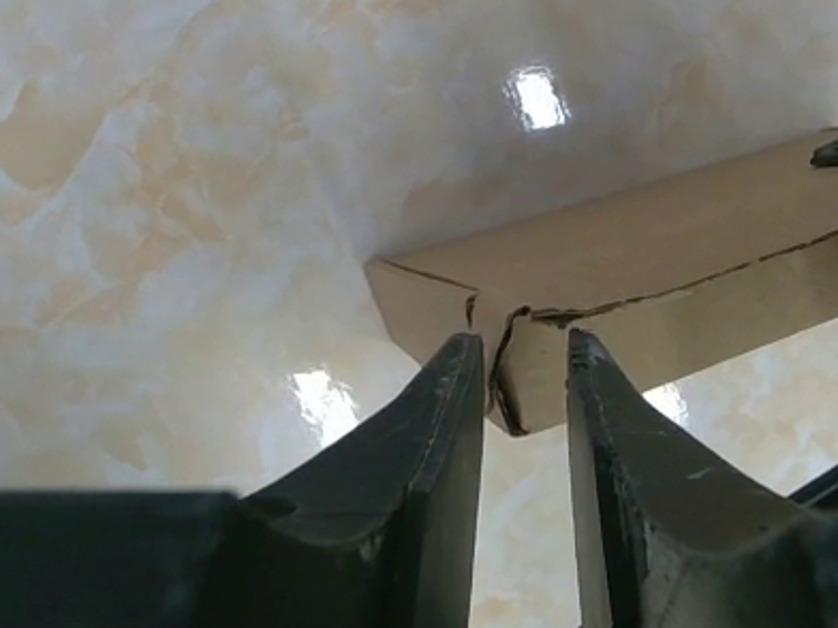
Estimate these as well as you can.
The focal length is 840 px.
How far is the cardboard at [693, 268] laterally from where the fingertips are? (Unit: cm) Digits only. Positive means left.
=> -3.6
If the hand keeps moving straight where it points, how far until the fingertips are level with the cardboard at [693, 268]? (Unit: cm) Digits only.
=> 2.8
